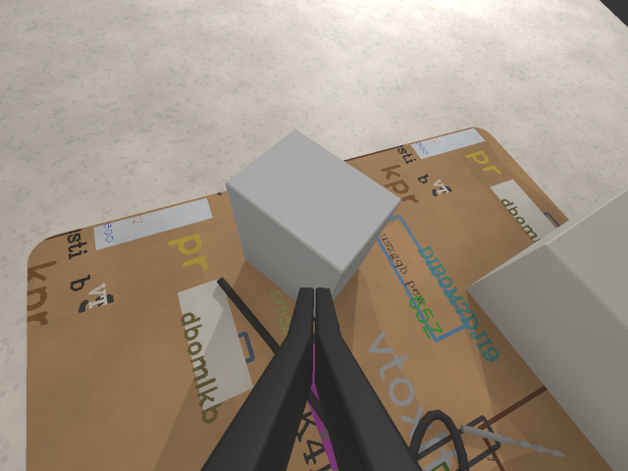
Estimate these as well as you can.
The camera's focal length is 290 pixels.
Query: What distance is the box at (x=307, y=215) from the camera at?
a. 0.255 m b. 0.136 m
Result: b
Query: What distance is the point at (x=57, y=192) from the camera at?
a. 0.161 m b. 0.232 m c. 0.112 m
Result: b
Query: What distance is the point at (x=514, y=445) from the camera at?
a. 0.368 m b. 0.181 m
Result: b
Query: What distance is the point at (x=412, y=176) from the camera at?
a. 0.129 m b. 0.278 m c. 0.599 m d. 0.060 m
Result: b
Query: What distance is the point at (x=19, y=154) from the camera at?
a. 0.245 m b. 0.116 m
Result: a
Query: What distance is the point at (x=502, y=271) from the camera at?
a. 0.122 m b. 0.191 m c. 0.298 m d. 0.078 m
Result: b
